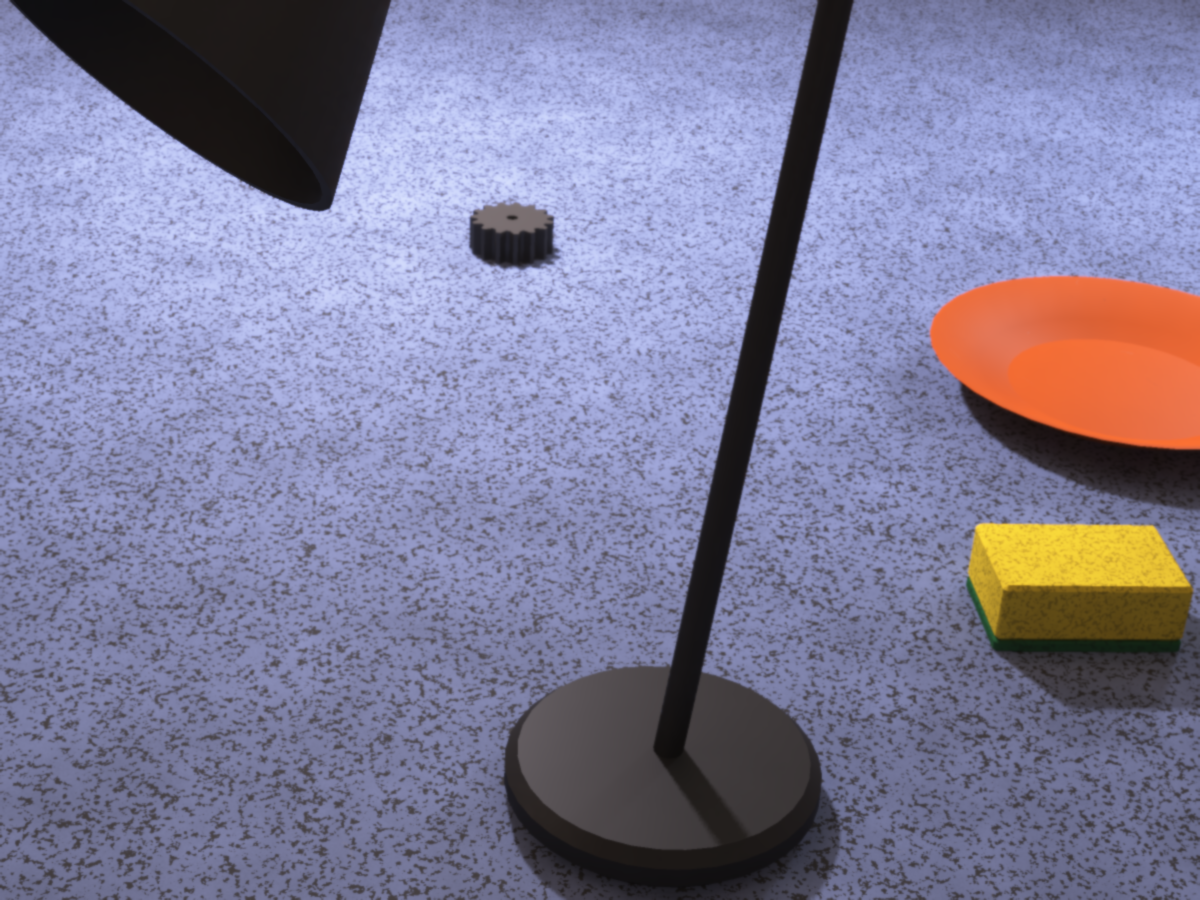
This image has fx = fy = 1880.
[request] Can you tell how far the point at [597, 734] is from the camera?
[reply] 741 mm
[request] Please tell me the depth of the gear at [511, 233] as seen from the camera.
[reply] 1180 mm
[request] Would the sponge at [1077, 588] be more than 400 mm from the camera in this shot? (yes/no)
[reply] Yes
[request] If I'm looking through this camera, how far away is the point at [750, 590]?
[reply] 871 mm
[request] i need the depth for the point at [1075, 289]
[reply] 1146 mm
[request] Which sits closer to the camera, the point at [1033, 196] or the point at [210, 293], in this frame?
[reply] The point at [210, 293]
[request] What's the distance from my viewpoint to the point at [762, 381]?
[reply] 677 mm
